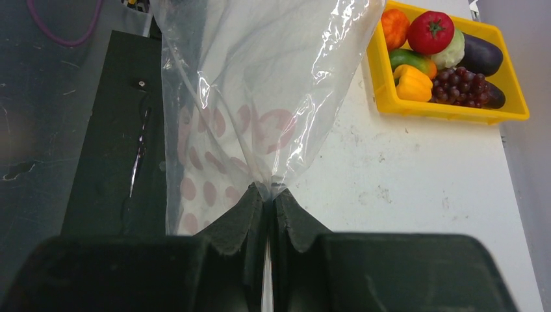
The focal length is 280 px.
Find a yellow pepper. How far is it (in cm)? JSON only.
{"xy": [414, 84], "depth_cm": 52.1}
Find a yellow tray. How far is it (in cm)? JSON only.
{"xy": [513, 112], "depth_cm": 63.3}
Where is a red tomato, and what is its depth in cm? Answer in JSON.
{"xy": [431, 29], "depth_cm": 52.5}
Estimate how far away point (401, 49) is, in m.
0.571
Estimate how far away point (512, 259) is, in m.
0.558
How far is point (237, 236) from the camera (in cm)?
7.9
